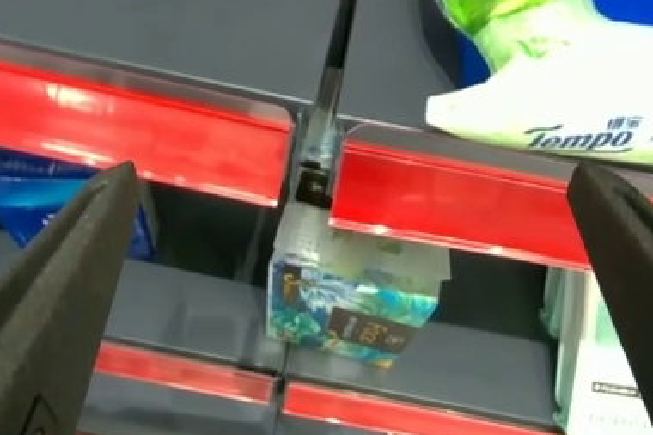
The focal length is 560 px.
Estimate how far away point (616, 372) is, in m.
0.550
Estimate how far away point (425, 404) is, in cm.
59.2
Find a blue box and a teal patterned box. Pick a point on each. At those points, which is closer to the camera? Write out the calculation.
Blue box: at (28, 184), depth ≈ 52.7 cm
Teal patterned box: at (353, 281), depth ≈ 43.8 cm
Depths: 43.8 < 52.7
Closer: teal patterned box
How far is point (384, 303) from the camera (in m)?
0.457
